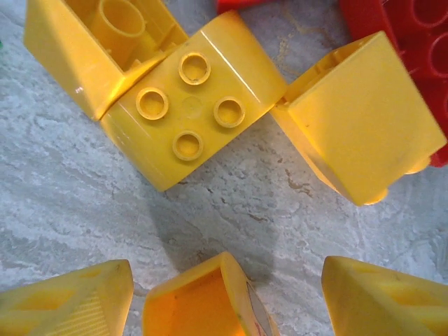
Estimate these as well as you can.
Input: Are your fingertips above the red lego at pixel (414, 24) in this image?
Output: no
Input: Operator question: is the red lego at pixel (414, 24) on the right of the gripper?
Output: yes
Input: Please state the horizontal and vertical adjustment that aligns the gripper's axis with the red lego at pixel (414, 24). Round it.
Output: right: 5 centimeters / up: 8 centimeters
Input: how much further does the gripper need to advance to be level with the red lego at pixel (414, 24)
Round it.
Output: 2 centimeters
